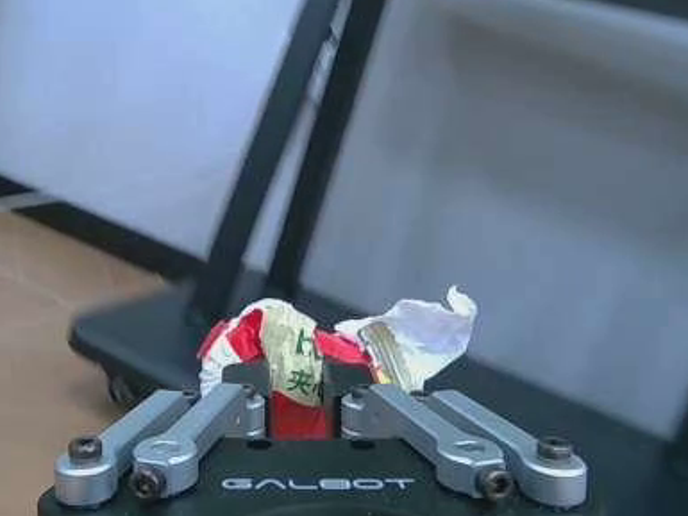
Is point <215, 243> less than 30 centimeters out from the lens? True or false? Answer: false
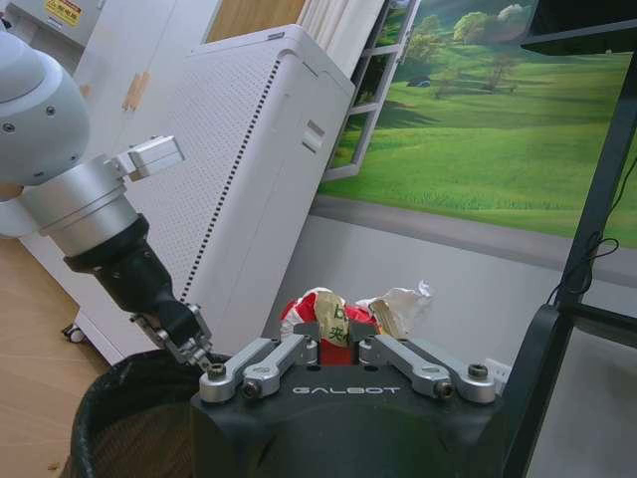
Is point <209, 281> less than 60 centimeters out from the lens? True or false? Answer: false
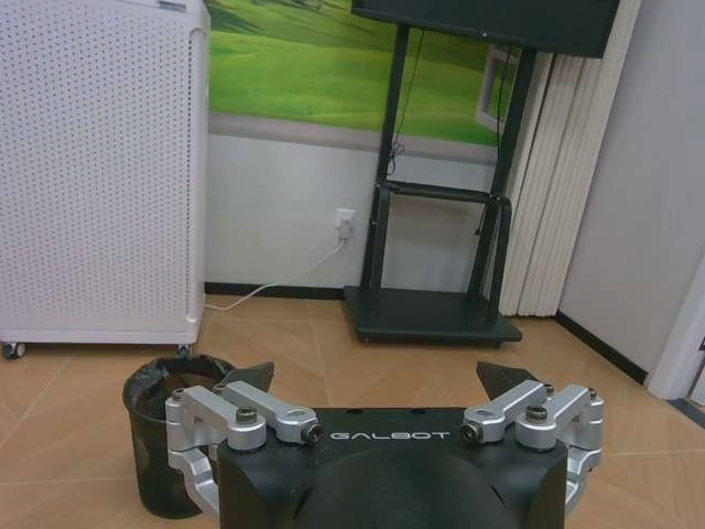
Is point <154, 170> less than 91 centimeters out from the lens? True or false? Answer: false
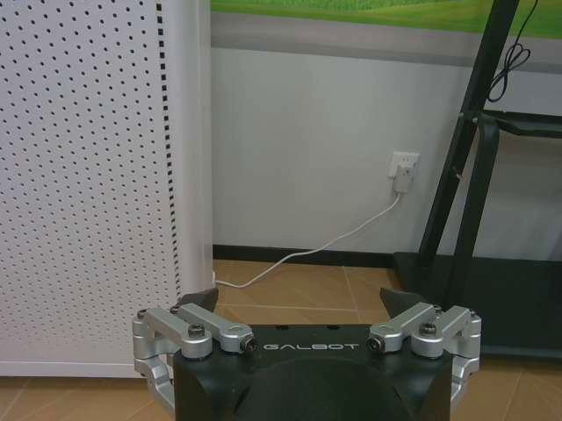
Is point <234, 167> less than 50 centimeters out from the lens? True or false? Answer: false
